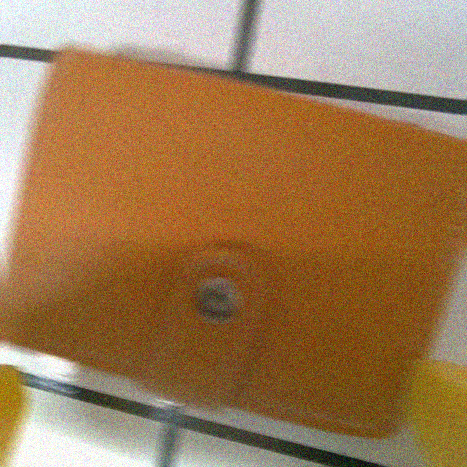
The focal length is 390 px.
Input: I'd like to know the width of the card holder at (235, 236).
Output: 10.3 cm
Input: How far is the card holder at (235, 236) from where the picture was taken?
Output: 8.8 cm
